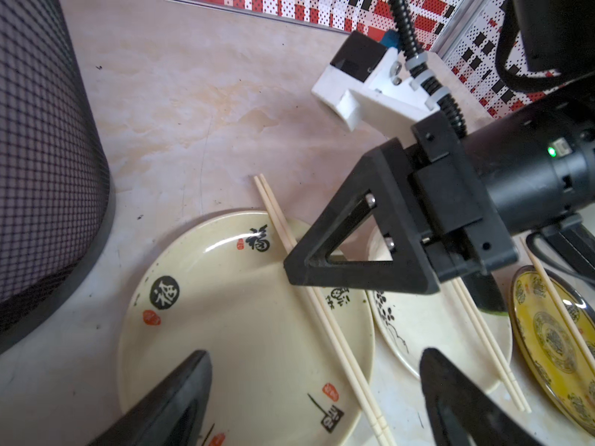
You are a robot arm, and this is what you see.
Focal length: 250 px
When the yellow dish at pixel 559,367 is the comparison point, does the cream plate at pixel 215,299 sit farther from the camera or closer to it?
Closer.
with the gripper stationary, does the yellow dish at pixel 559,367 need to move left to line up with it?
Yes.
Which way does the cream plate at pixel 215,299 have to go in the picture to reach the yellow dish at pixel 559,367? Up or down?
Down.
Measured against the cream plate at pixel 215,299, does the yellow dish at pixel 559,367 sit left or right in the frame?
Right.
